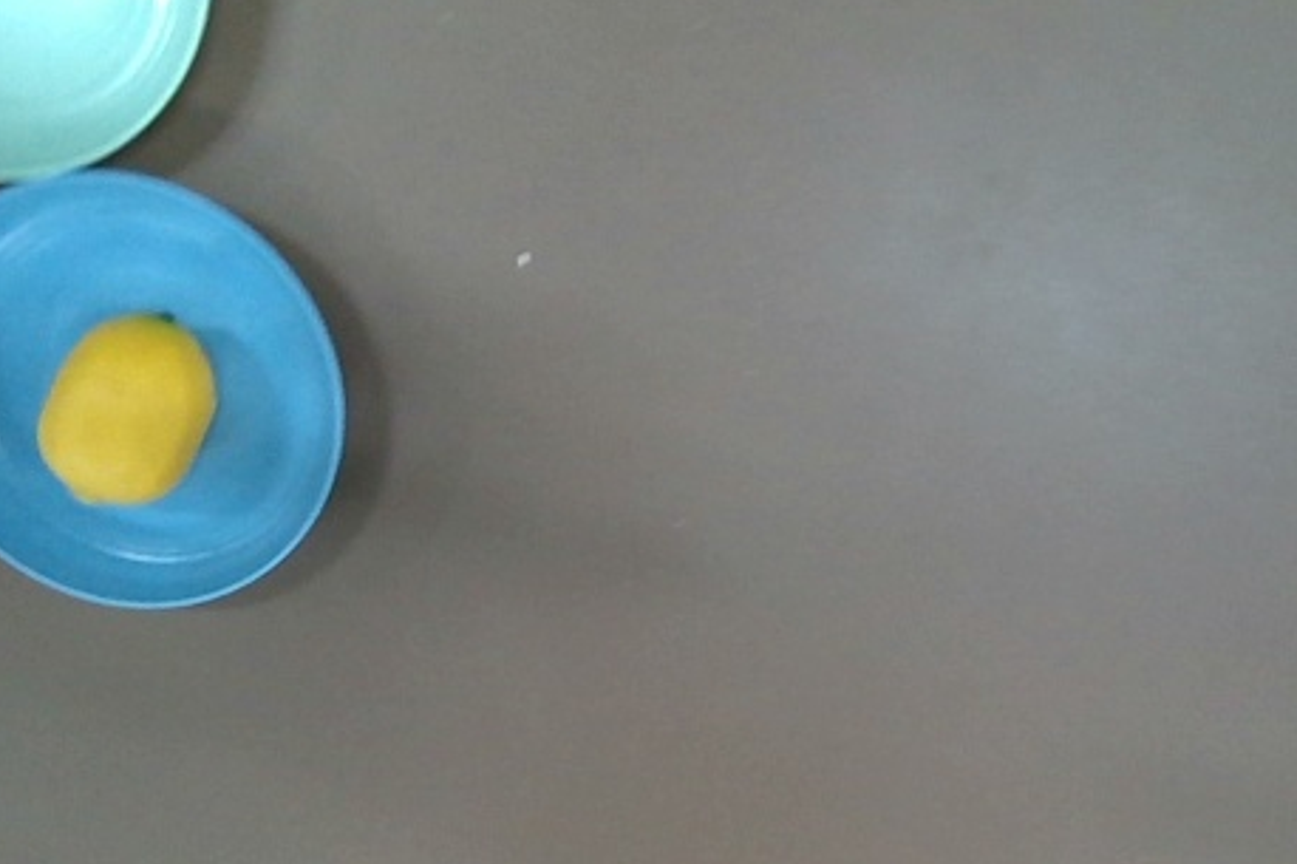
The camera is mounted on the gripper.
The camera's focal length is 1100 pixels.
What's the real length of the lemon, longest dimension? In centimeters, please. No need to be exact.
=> 9 cm
